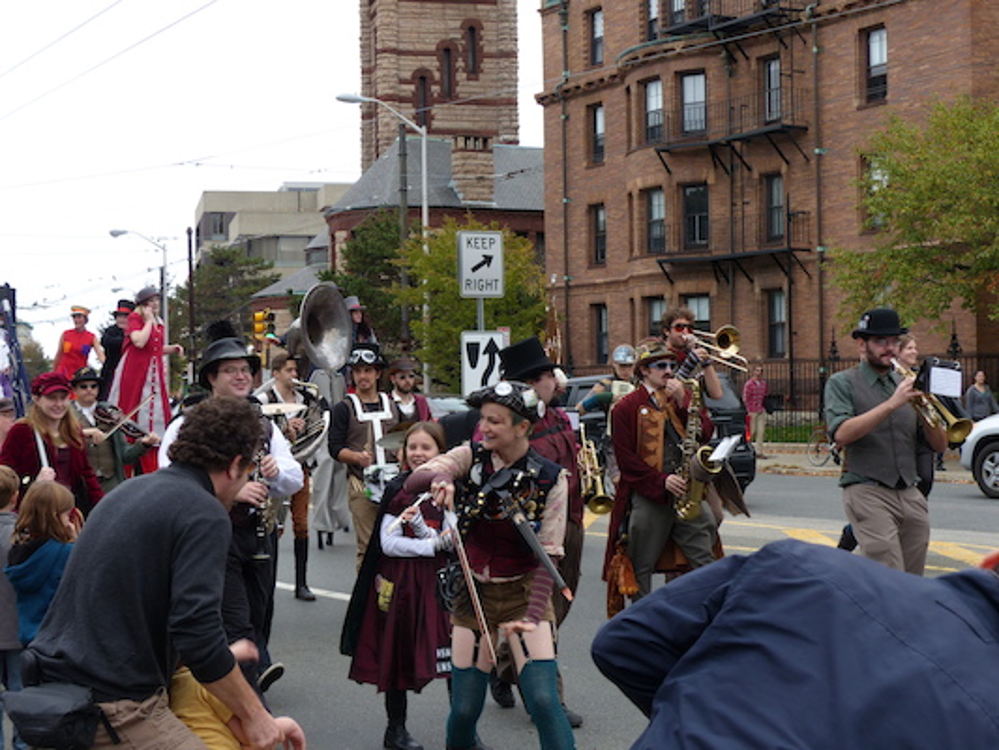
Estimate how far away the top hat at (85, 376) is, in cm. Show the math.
Edge pixels: (71, 382), (99, 375)
Physical span ≈ 22.4 cm
Span in the image = √((99 − 71)² + (382 − 375)²) = 29 px
Focal length ≈ 1590 px
Depth = focal length × physical span ÷ span in the image = 1590 × 22.4 ÷ 29 = 1228.1 cm
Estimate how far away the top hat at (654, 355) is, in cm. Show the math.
Edge pixels: (636, 362), (673, 353)
Physical span ≈ 20.7 cm
Span in the image = √((673 − 636)² + (362 − 353)²) = 38 px
Depth = focal length × physical span ÷ span in the image = 1590 × 20.7 ÷ 38 = 866.1 cm
